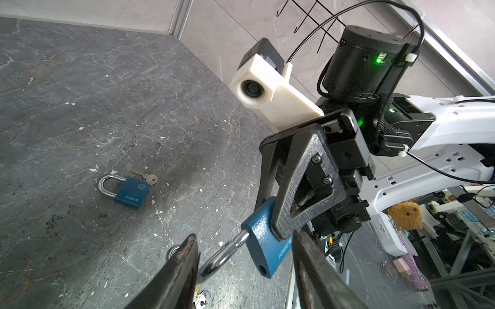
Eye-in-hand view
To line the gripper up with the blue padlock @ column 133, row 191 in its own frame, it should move 166 mm to the left and 83 mm down.
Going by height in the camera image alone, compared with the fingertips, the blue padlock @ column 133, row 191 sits higher.
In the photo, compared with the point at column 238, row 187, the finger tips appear lower.
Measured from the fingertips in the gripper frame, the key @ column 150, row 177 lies 162 mm to the left, 89 mm down and 182 mm forward.
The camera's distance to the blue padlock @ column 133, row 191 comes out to 256 mm.
